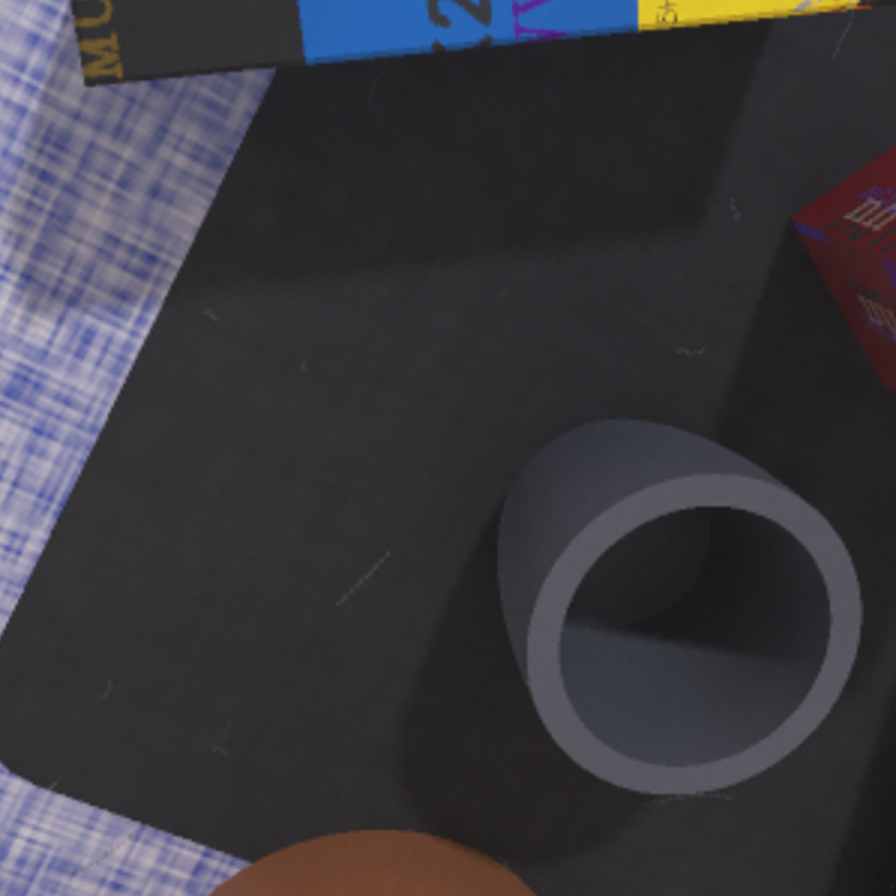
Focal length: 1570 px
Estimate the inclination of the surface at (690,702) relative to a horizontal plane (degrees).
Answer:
86°
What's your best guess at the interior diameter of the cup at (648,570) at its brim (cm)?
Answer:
4.3 cm
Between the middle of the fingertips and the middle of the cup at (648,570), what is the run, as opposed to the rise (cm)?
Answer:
5.7 cm
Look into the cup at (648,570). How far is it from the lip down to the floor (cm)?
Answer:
4.4 cm
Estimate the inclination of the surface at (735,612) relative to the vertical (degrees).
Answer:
8°
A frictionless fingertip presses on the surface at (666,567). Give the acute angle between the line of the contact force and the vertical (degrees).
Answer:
0°
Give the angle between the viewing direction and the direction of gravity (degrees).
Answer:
20°
